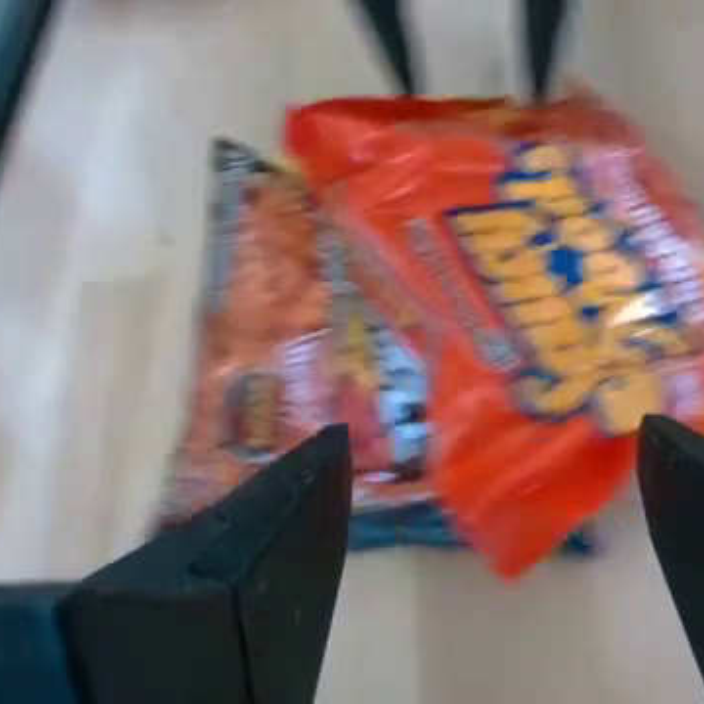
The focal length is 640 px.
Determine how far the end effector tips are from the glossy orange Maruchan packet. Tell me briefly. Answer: Something like 3.4 inches.
